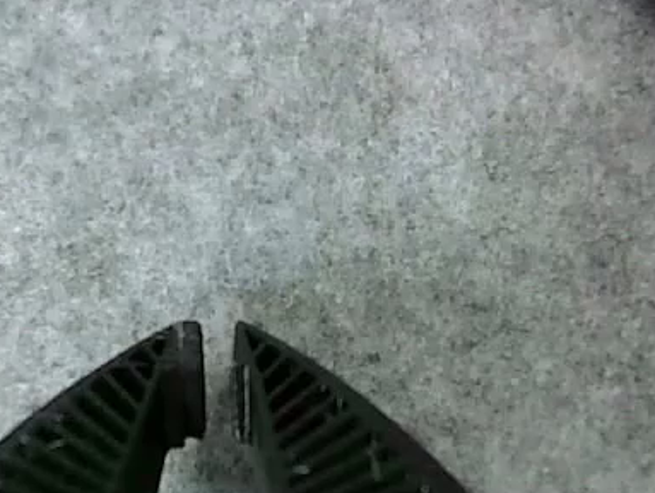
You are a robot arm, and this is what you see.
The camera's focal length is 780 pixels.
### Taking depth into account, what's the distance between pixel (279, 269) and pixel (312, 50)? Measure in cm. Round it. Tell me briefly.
distance from pixel (279, 269) to pixel (312, 50) is roughly 5 centimetres

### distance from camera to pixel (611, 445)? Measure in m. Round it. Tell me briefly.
From the lens, pixel (611, 445) is about 0.18 metres away.

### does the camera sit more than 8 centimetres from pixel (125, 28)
Yep.

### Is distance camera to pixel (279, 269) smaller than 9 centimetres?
Nope.

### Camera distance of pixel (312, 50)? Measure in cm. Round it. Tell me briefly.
Measured from the camera, pixel (312, 50) is 18 centimetres away.

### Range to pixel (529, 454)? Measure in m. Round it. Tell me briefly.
Pixel (529, 454) lies at roughly 0.18 metres from the camera.

